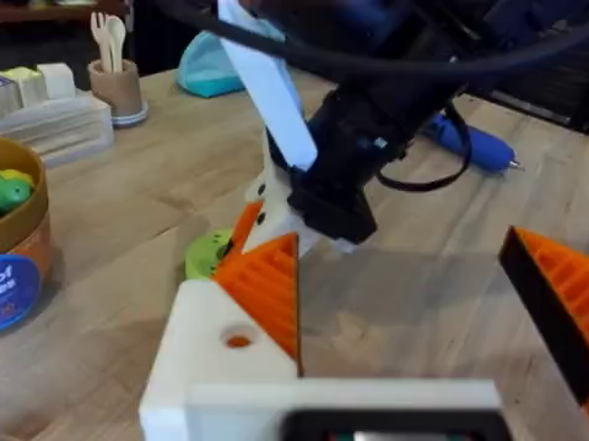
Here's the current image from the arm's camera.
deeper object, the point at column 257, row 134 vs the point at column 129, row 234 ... The point at column 257, row 134
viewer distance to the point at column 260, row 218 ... 31 cm
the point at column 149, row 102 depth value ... 66 cm
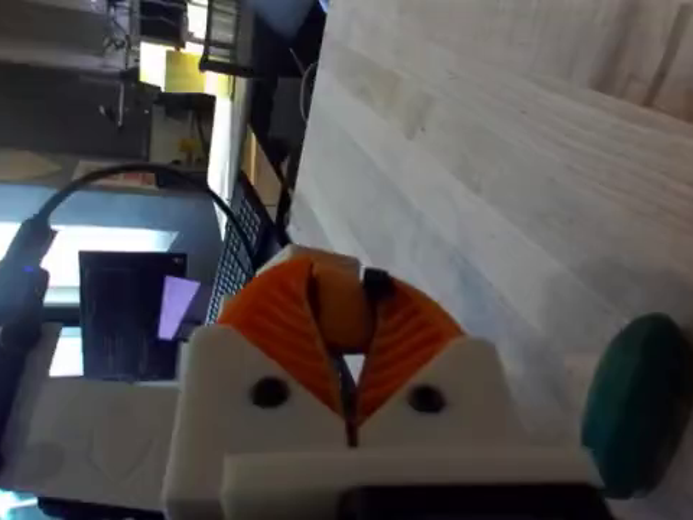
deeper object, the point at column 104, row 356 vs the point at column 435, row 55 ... The point at column 104, row 356
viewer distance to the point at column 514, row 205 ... 34 cm
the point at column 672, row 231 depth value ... 24 cm
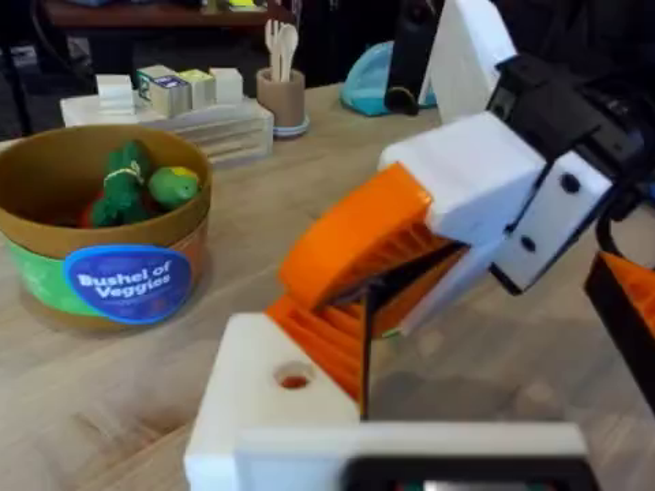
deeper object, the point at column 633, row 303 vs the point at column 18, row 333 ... The point at column 18, row 333
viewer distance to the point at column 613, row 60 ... 22 cm
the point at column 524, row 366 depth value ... 38 cm
